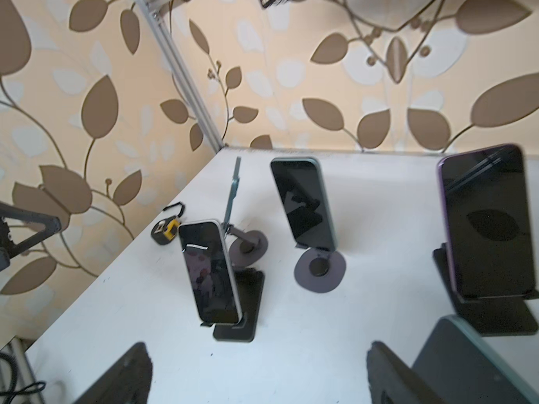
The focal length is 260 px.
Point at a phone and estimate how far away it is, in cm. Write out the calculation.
Position in the image: (201, 236)
Endpoints: (197, 222), (224, 324)
Apparent size = sqrt((224 - 197)^2 + (324 - 222)^2) = 106 px
Physical size ≈ 15.1 cm
Distance = focal length * physical size / apparent size = 260 * 15.1 / 106 = 37.0 cm
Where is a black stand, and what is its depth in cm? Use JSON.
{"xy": [498, 316], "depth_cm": 29.8}
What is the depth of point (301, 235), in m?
0.40
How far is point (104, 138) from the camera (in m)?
0.69
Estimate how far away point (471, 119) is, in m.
0.47
